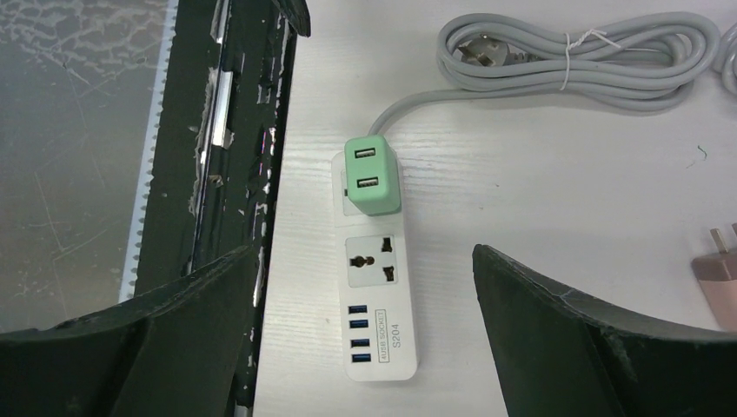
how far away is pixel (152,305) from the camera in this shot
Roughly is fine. 9 cm, roughly.
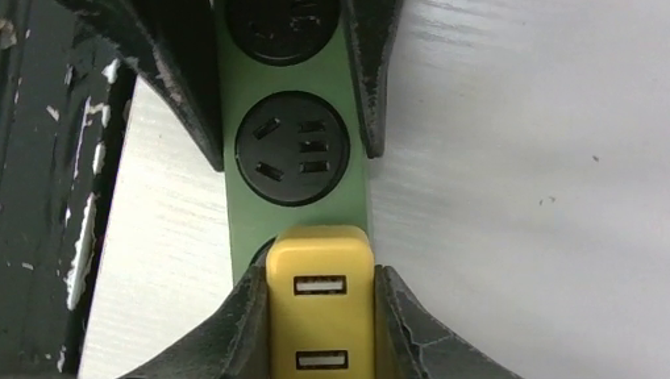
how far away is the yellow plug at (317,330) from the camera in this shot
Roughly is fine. 13 cm, roughly.
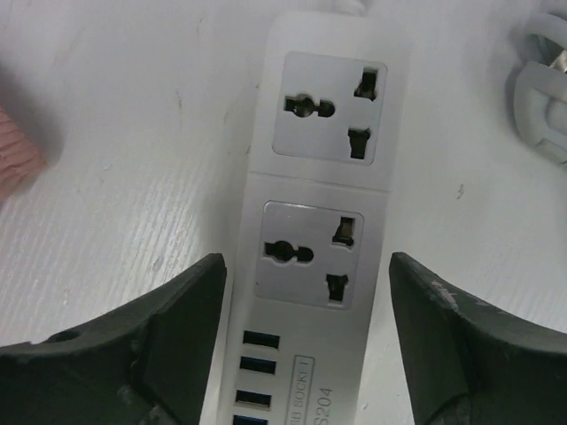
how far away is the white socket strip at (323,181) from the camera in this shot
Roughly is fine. 13 cm, roughly.
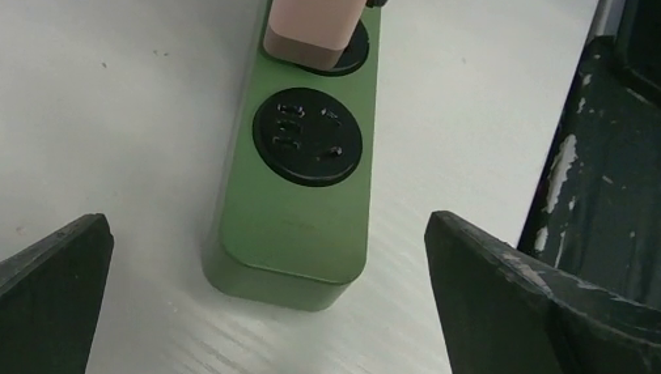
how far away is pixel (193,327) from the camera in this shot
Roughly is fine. 18 cm, roughly.
